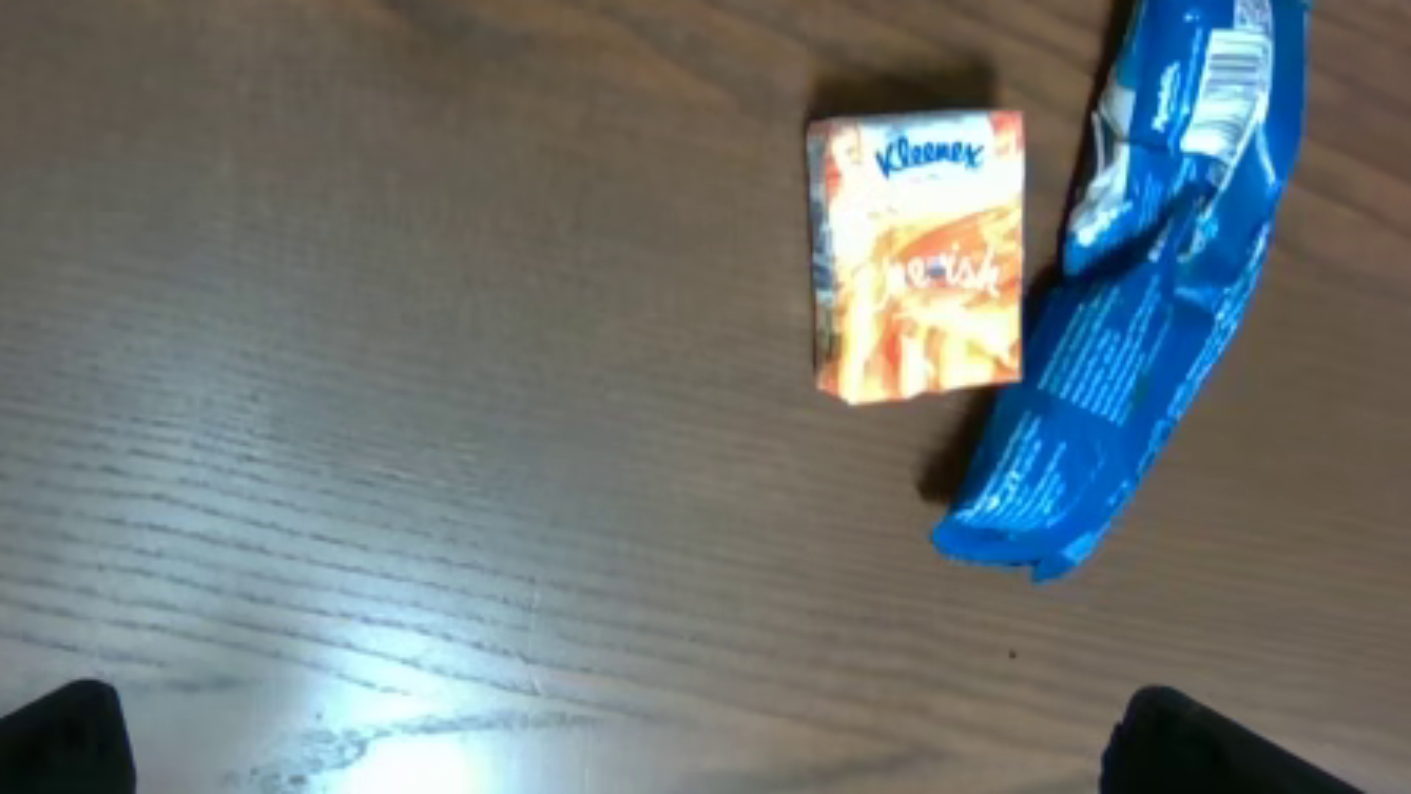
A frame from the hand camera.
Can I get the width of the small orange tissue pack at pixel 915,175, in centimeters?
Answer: Just about 5.5 cm.
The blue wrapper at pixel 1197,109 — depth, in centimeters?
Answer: That's 27.3 cm.
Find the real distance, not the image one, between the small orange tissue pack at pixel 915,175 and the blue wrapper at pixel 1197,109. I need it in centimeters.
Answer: roughly 8.3 cm
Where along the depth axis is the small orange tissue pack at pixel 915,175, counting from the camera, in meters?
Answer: The camera is 0.261 m from the small orange tissue pack at pixel 915,175.
